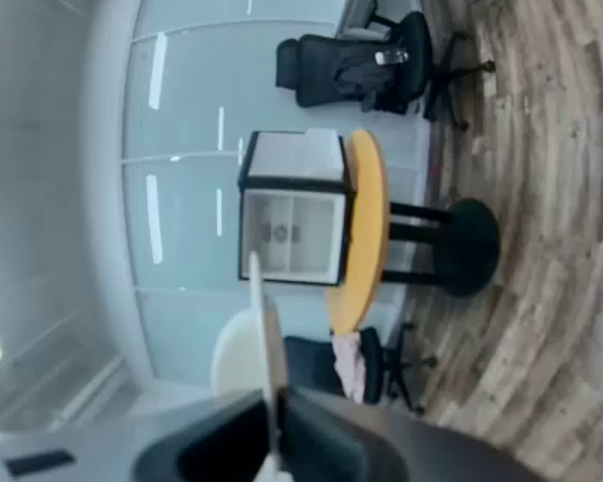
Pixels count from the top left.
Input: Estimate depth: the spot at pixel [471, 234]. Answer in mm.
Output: 1056
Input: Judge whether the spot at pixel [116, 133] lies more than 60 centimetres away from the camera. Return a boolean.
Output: true
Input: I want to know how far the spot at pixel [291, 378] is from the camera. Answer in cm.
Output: 149.9
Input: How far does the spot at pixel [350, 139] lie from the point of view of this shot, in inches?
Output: 40.4
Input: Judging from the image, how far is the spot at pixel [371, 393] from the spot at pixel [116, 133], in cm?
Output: 257.4
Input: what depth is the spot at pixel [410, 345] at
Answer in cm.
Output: 148.8
